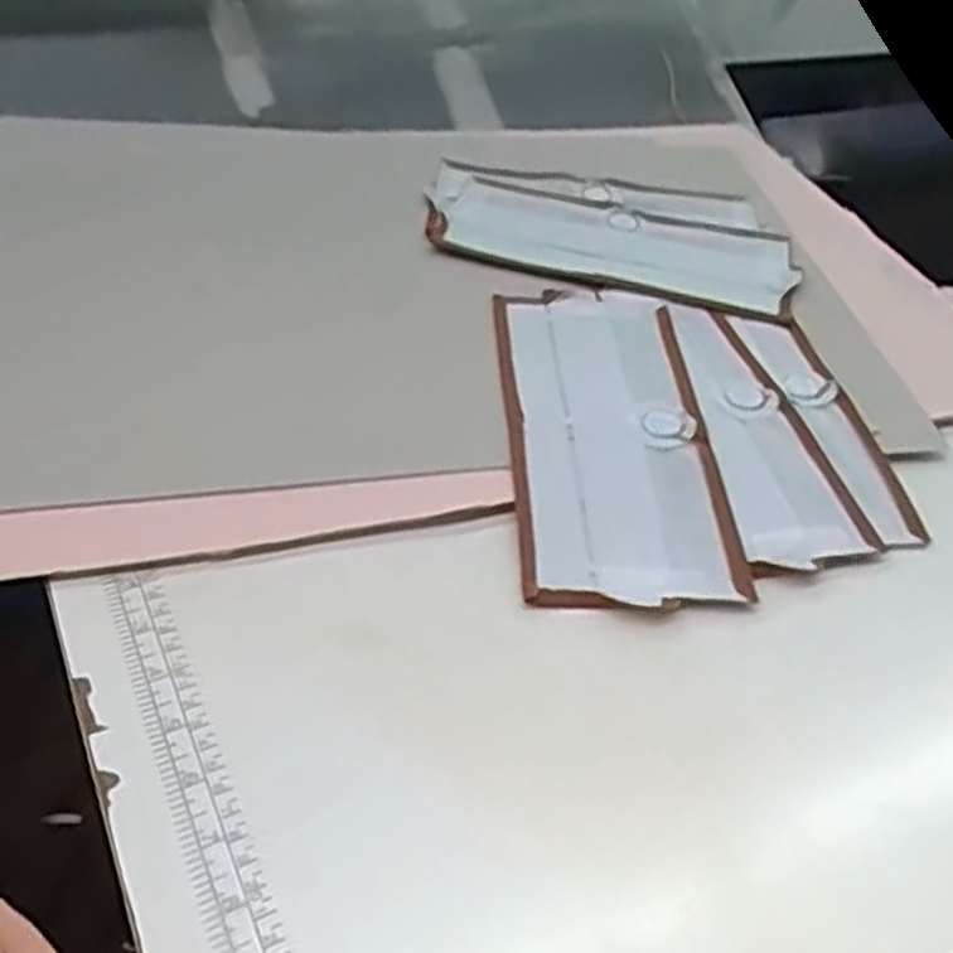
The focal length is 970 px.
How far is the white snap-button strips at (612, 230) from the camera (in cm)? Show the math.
Endpoints: (424, 197), (801, 269)
True span ~ 26.0 cm
Span in pixels = sqrt((801 - 424)**2 + (269 - 197)**2) = 384 px
Distance from the camera = focal length * true span / span in pixels = 970 * 26.0 / 384 = 65.7 cm
